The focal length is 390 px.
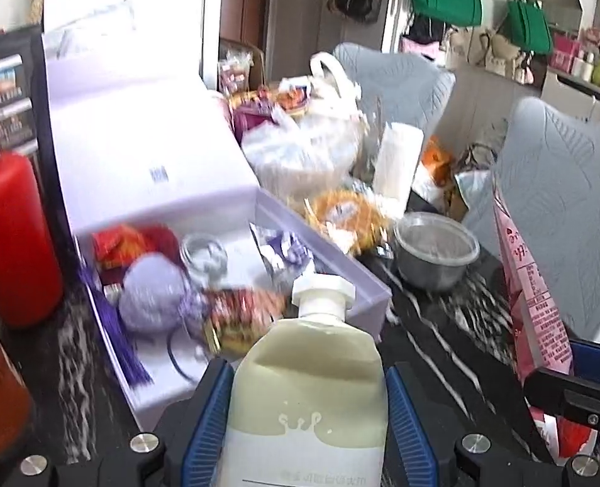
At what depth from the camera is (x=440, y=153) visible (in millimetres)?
2106

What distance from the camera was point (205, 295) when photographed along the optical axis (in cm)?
32.0

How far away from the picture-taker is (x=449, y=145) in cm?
223.9

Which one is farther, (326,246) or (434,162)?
(434,162)

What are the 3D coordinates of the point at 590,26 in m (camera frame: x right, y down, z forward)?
(1.482, -1.161, 1.335)

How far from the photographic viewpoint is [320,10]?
8.981ft

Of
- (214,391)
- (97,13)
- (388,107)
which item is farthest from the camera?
(388,107)

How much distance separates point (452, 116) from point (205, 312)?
2.333 m

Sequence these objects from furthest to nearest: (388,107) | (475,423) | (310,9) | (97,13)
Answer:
(310,9), (388,107), (97,13), (475,423)

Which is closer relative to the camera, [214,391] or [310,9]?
[214,391]

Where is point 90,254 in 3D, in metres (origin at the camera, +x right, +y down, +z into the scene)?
(-0.216, 0.009, 0.358)

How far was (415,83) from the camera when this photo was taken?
2.595 feet

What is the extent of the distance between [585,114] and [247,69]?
141.6 centimetres

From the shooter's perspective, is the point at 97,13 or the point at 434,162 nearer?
the point at 97,13

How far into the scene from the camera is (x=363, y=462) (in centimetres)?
9.6

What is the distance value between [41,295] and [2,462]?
0.164 m

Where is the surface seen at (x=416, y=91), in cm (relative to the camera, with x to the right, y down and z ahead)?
(25.2, -33.7, 77.6)

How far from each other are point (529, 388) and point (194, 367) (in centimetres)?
24.7

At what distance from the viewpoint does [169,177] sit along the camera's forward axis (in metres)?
0.411

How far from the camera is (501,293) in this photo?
0.419 m

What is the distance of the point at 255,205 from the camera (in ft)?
1.515

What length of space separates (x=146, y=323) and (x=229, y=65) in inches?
29.14

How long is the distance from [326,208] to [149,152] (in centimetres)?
21.8
